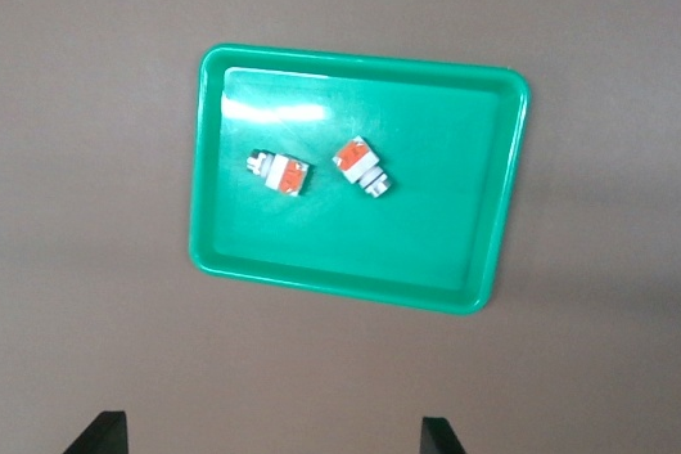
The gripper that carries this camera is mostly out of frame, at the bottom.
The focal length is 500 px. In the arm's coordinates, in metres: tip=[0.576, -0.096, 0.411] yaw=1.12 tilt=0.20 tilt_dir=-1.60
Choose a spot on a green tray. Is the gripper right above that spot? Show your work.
Green tray: at (443, 124)
Where the gripper would land: (362, 250)
Gap right in the picture ≈ 0.086 m
Gap up in the picture ≈ 0.136 m
Picture right, in the arm's axes = (cos(yaw), sin(yaw)) = (cos(1.12), sin(1.12)) = (0.436, 0.900)
Picture up, in the arm's axes = (-sin(yaw), cos(yaw)) = (-0.900, 0.436)
Move = gap right × picture right + gap up × picture up = 0.086 × (0.436, 0.900) + 0.136 × (-0.900, 0.436) = (-0.085, 0.137) m
Goal = tip + move = (0.576, -0.096) + (-0.085, 0.137) = (0.491, 0.041) m
Distance to move = √((-0.085)² + 0.137²) = 0.161 m
Lined up (within 0.02 m)? 0.161 ≥ 0.02, so no
